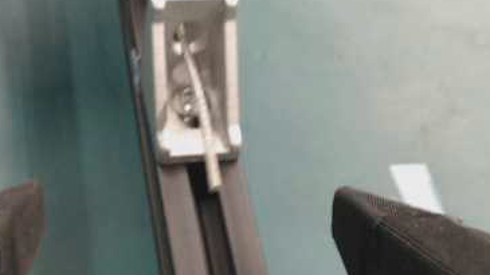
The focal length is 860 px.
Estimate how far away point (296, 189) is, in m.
0.233
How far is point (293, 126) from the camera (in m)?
0.247
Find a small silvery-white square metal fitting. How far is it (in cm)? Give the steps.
Pixel: (203, 11)
Endpoints: (143, 75), (237, 72)
Size in the image = sqrt((237 - 143)**2 + (75 - 72)**2) = 94 px
Actual size ~ 2.1 cm
Depth = focal length * actual size / size in the image = 860 * 2.1 / 94 = 19.2 cm
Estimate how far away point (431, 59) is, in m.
0.270
